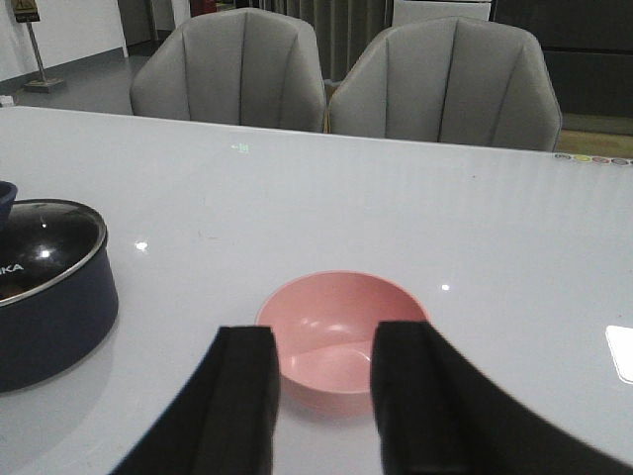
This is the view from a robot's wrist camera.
Give me the depth of the surface at x=216, y=68.
1.220 m
At what distance from the camera does the surface at x=543, y=323 appear?
0.457 m
What depth does the camera see the surface at x=590, y=271 at?
0.529 m
As seen in the photo, which lies farther from the camera: the surface at x=87, y=179 or the surface at x=303, y=252?
the surface at x=87, y=179
Taking 0.4 m as the threshold, is the surface at x=490, y=249 beyond it from the camera?
yes
